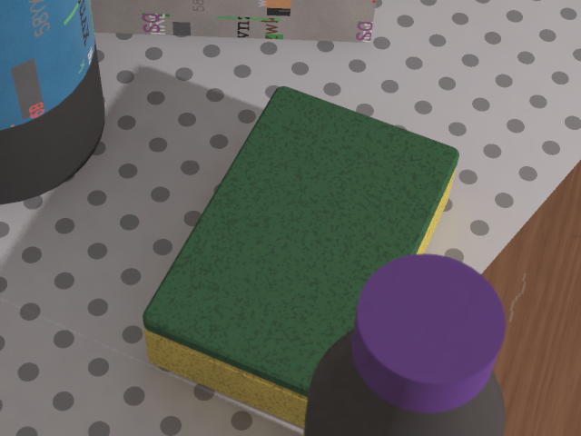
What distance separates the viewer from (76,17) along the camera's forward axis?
1.228 feet

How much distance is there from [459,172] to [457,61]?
5.3 centimetres

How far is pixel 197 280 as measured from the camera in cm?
36.7

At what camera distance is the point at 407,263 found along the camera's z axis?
0.246 m

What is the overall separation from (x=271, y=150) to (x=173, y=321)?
0.235 feet

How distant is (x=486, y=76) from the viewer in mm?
456

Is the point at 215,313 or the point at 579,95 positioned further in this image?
the point at 579,95

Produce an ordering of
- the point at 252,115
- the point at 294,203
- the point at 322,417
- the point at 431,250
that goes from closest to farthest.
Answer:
the point at 322,417
the point at 294,203
the point at 431,250
the point at 252,115

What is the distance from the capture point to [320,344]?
0.356 m

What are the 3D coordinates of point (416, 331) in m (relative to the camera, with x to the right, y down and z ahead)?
(0.025, 0.023, 0.238)

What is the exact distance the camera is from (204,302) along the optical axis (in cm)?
36.2

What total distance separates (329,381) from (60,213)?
177 millimetres

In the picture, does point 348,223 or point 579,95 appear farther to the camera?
point 579,95

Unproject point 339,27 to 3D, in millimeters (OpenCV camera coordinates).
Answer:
(19, -73, 456)

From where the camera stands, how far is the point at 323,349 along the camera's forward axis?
355mm

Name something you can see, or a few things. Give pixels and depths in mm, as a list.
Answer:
- sponge (293, 248): 375 mm

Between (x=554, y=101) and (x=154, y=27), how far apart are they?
0.507 ft

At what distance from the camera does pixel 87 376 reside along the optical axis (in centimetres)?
37.8
